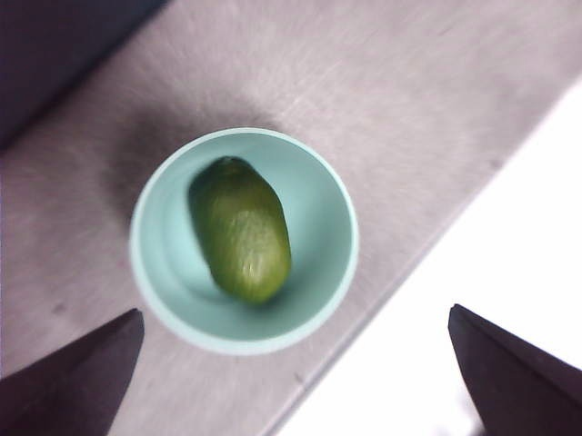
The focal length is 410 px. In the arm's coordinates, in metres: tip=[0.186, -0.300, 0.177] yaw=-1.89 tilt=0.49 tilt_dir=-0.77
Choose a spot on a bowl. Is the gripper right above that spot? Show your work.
Bowl: at (155, 272)
Where the gripper would land: (255, 286)
Gap right in the image ≈ -0.053 m
Gap up in the image ≈ 0.009 m
Image right, in the arm's axes = (cos(yaw), sin(yaw)) = (cos(-1.89), sin(-1.89)) = (-0.314, -0.949)
Image up, in the arm's axes = (-sin(yaw), cos(yaw)) = (0.949, -0.314)
Move = gap right × image right + gap up × image up = -0.053 × (-0.314, -0.949) + 0.009 × (0.949, -0.314) = (0.025, 0.047) m
Goal = tip + move = (0.186, -0.300) + (0.025, 0.047) = (0.211, -0.253) m
Length of the move = √(0.025² + 0.047²) = 0.053 m
Lined up (within 0.02 m)? 0.053 ≥ 0.02, so no
